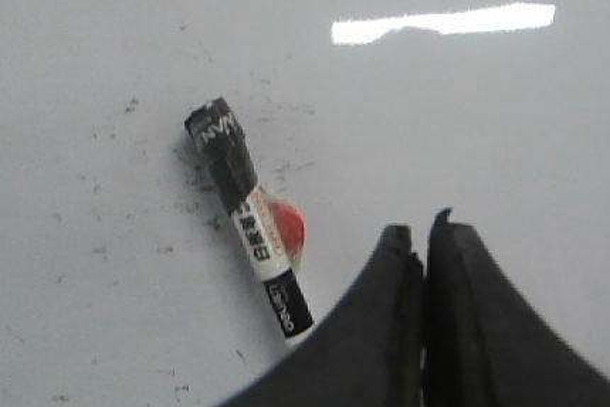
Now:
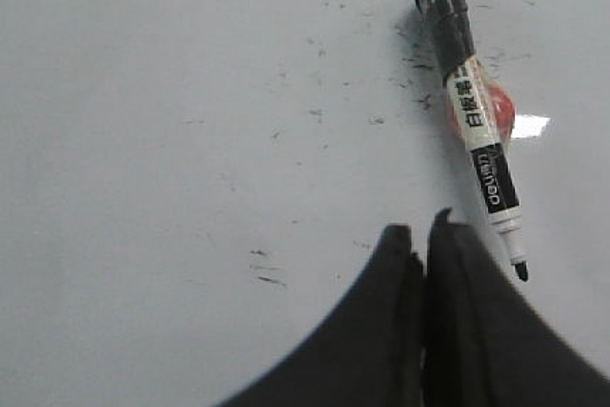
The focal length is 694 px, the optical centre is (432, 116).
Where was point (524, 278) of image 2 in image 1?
hidden
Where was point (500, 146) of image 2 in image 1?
[290, 272]
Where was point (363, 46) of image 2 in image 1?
[142, 175]
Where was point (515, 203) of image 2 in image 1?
[312, 324]
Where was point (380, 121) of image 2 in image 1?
[170, 249]
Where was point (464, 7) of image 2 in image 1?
[241, 138]
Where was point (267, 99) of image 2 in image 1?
[43, 245]
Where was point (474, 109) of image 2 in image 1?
[260, 243]
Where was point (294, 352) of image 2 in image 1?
on the gripper
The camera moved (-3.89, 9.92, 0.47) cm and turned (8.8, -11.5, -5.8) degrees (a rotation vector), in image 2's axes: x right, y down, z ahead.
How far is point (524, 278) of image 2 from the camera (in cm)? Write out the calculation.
Match in image 1: hidden, so can't triangulate
Depth ≈ 30.9 cm
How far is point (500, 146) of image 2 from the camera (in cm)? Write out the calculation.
Match in image 1: (290, 272)
Lens distortion: small
Without the rotation = (290, 272) rotated by (-8.8, 11.5, 5.8) degrees = (407, 375)
Disparity in y = 375 - 146 = 229 px
Pixels from centre = 375 - 116 = 259 px
Depth = (focal length * move down - pixels from centre * move ahead) / disparity = (694 * 9.92 - 259 * 0.47) / 229 = (6884.48 - 121.73) / 229 = 6762.75 / 229 = 29.5 cm
